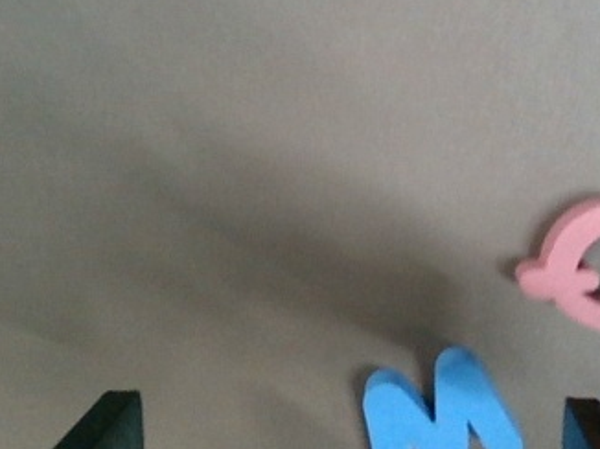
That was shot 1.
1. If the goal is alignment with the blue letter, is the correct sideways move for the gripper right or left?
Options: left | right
right
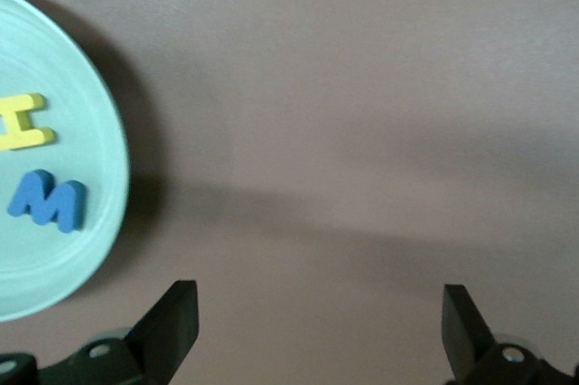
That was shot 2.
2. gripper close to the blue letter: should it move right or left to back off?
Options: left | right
right
